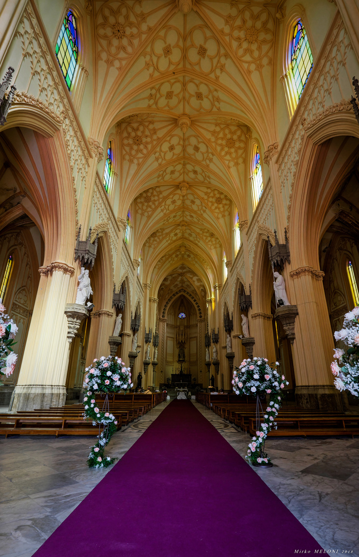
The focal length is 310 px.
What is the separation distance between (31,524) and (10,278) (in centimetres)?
1663

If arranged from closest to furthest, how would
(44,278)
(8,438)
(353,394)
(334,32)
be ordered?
1. (353,394)
2. (8,438)
3. (334,32)
4. (44,278)

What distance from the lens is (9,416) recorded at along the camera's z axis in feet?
22.6

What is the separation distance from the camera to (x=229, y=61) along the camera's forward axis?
14.9 metres

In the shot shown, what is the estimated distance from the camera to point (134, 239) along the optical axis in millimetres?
24734

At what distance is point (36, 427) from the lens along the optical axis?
23.4ft

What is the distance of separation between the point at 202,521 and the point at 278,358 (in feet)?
83.4

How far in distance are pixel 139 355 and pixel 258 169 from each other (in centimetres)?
1730

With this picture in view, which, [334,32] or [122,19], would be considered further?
[122,19]

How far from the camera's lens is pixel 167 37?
578 inches

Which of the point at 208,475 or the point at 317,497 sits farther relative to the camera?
the point at 208,475

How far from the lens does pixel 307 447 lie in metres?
5.87

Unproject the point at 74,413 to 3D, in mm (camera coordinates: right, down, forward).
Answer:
(-2636, 3396, 7695)

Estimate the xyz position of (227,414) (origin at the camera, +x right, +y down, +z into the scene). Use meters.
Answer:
(1.63, 4.65, 10.41)

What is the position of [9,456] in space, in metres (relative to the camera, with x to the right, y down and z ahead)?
(-2.71, 2.85, 4.88)

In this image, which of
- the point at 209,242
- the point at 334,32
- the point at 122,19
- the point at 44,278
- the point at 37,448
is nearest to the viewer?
the point at 37,448

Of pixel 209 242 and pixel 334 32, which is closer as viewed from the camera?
pixel 334 32

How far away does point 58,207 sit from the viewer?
11.3 metres

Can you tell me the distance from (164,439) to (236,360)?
14.3 metres

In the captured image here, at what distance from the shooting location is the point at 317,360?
32.5 feet

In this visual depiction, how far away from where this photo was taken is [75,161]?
1185 centimetres

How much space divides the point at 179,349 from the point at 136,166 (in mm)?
28559

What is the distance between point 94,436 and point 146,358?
71.2 feet
